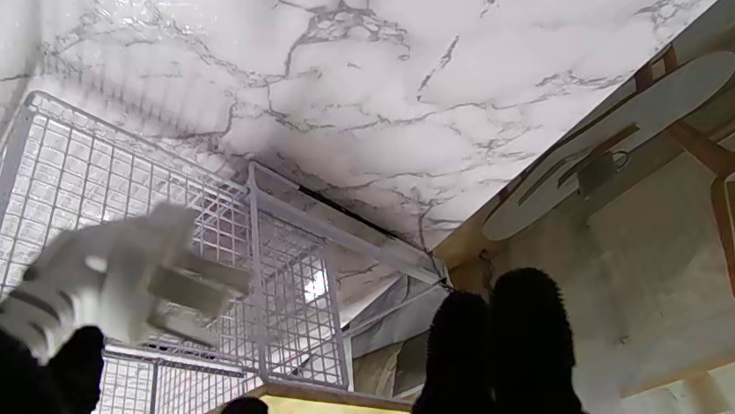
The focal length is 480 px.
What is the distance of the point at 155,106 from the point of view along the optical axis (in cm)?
31.3

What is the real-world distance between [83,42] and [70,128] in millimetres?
66

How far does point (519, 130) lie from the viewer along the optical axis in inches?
15.77

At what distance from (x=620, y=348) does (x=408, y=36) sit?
445mm

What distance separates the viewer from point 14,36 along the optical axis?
25.8cm

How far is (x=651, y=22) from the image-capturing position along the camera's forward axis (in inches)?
13.45

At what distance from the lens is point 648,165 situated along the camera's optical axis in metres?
0.644

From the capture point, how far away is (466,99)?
36.2cm

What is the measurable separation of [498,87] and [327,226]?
168 mm

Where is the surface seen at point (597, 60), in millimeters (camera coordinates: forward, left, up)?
(358, -157, 100)

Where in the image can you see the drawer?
(166, 204)

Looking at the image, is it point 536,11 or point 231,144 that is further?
point 231,144

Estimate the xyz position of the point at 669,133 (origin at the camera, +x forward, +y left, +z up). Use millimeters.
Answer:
(641, -370, 88)

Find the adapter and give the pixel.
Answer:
[121, 275]

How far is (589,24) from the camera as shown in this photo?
332 mm

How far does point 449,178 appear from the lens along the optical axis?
16.98 inches

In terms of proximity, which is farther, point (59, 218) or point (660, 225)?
point (660, 225)

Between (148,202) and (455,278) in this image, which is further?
(455,278)

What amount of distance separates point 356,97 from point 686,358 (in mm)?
425
